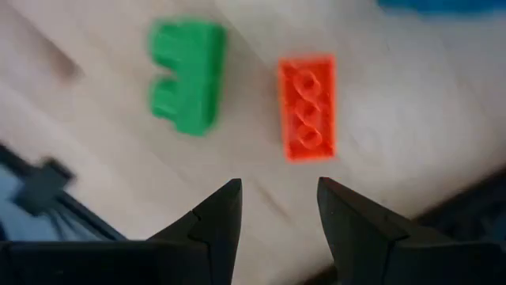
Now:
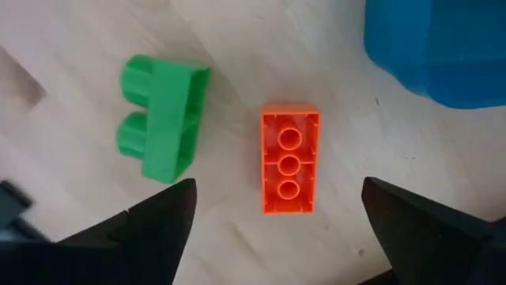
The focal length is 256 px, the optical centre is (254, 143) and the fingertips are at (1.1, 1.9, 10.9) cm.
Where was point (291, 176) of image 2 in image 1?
[312, 123]
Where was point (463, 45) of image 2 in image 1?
out of view
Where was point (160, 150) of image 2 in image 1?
[189, 105]
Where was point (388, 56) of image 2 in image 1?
out of view
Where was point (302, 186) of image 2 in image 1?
[322, 132]
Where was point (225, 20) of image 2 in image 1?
out of view
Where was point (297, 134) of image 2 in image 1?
[315, 81]
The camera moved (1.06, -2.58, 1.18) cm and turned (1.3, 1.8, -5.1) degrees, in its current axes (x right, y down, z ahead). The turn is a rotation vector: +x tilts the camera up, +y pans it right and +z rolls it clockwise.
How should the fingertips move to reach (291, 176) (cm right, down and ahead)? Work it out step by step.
Match in image 1: (312, 123)
Lens distortion: small
Corrected for the turn = (312, 123) rotated by (-1.3, -1.8, 5.1) degrees = (305, 134)
Parallax in y = 134 - 176 = -42 px
Pixels from centre = 134 - 143 = -9 px
Depth = (focal length * move down - pixels from centre * move ahead) / parallax = (256 * (-2.58) - (-9) * 1.18) / (-42) = (-660.48 - (-10.62)) / (-42) = -649.86 / (-42) = 15.5 cm
Right of the camera = (x - centre x) * depth / focal length = (291 - 254) * 15.5 / 256 = 2.2 cm
Down from the camera = (y - centre y) * depth / focal length = (176 - 143) * 15.5 / 256 = 2.0 cm
Offset = (right, down, depth) - fingertips = (2.2, 2.0, 15.5) - (1.1, 1.9, 10.9) = (1.1, 0.1, 4.6) cm
Is that point where the fingertips would close? no
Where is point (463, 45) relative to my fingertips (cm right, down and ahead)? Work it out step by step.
Match in image 1: out of view, so can't triangulate
Estimated depth ≈ 13.9 cm
Right of the camera ≈ 11.5 cm
Down from the camera ≈ -5.4 cm
Offset = (right, down, depth) - fingertips = (11.5, -5.4, 13.9) - (1.1, 1.9, 10.9) = (10.4, -7.3, 3.0) cm
Is that point where the fingertips would close? no
